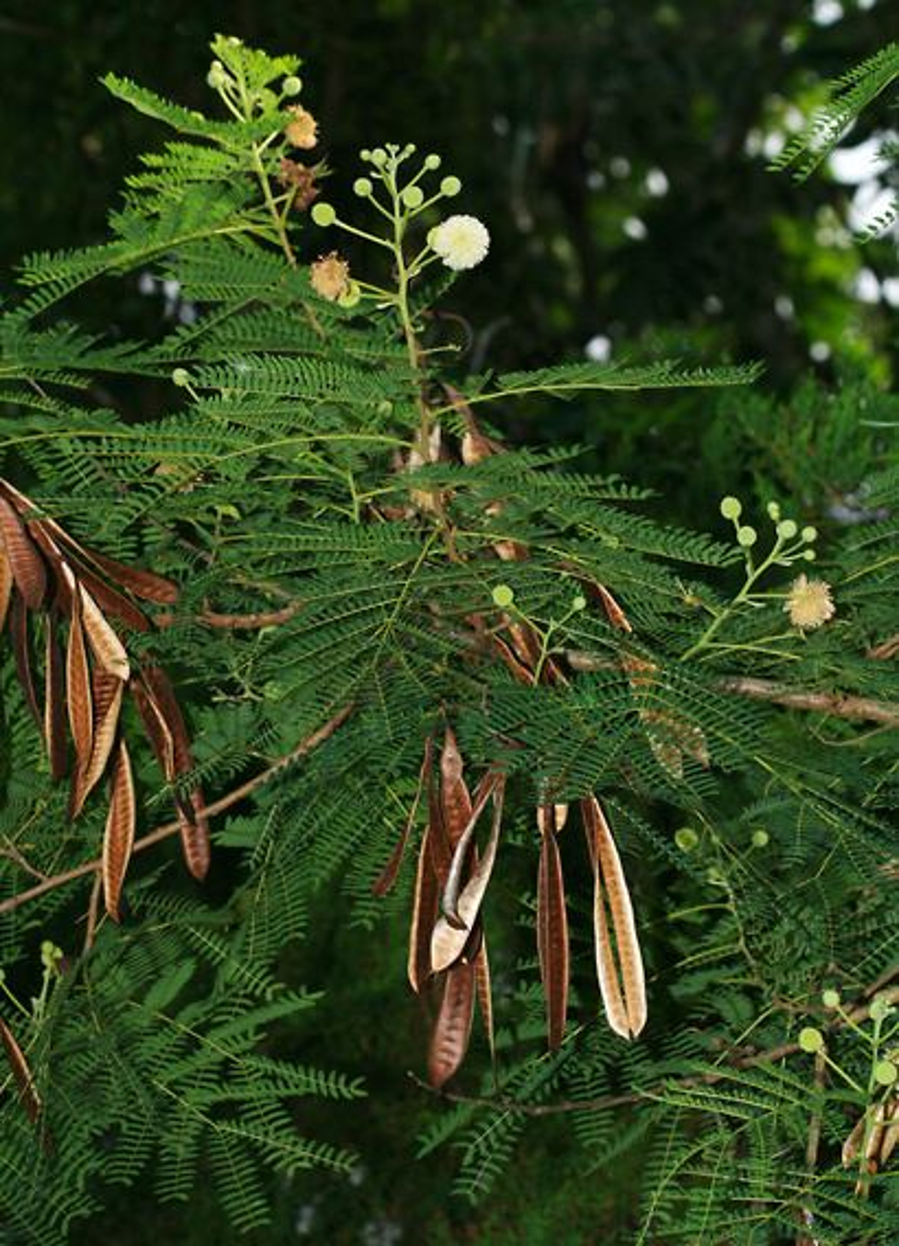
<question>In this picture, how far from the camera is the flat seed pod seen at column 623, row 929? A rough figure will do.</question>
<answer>Around 160 cm.</answer>
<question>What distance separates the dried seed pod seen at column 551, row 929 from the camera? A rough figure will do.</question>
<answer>Around 160 cm.</answer>
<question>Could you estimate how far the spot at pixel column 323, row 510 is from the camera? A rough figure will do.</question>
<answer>Around 167 cm.</answer>
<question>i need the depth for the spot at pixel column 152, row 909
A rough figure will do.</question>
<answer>Around 197 cm.</answer>
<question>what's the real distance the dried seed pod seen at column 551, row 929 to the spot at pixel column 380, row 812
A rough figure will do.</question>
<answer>Around 21 cm.</answer>
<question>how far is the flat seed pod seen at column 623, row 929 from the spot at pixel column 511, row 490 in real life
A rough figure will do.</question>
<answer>Around 22 cm.</answer>
